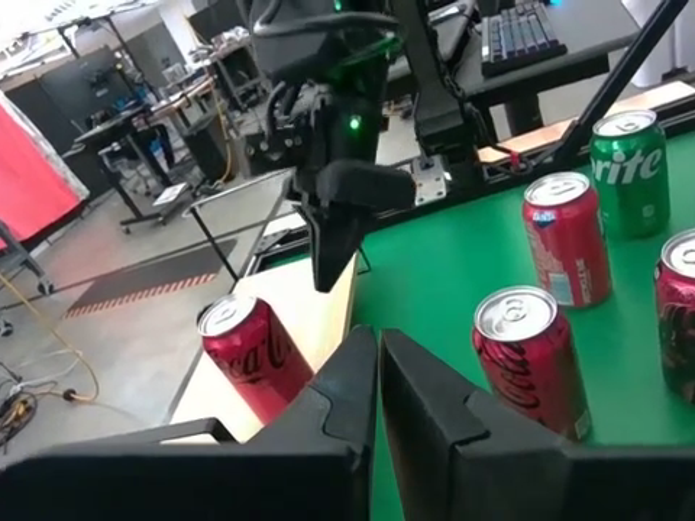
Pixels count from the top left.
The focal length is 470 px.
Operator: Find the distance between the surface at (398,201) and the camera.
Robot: 31.2 centimetres.
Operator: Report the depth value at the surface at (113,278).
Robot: That's 361.3 centimetres.
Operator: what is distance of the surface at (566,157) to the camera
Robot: 67.7 centimetres, roughly.
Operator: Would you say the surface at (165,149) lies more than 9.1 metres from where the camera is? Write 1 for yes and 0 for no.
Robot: 0
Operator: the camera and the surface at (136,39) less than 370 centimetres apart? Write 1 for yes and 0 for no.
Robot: 0
